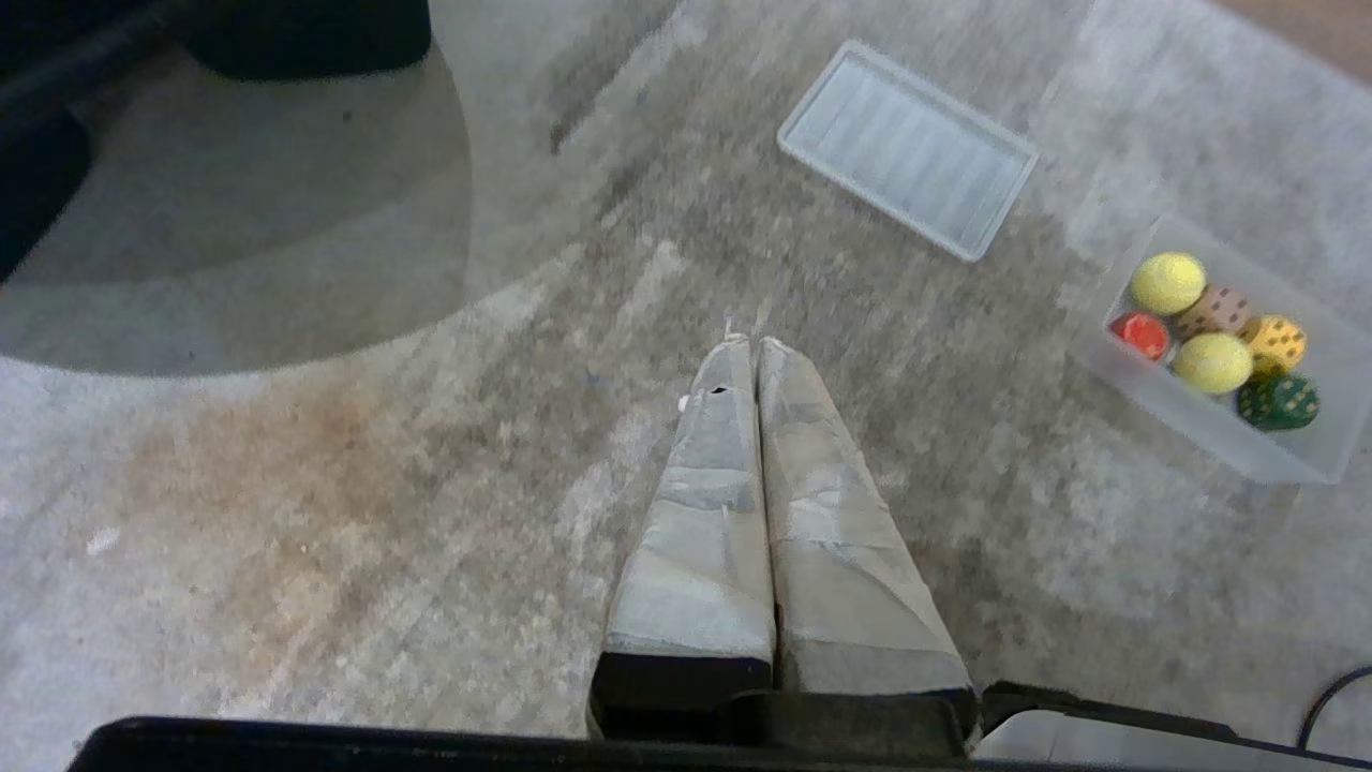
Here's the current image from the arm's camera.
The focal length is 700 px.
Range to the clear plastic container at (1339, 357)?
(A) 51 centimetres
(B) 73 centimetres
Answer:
B
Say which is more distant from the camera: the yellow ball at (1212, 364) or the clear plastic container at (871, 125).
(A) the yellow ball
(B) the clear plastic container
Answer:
B
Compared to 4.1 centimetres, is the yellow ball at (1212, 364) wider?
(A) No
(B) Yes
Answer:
B
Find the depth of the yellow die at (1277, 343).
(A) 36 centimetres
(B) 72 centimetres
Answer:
B
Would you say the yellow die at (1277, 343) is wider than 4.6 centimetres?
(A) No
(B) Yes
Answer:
B
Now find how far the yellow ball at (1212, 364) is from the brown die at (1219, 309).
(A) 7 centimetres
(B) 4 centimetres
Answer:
A
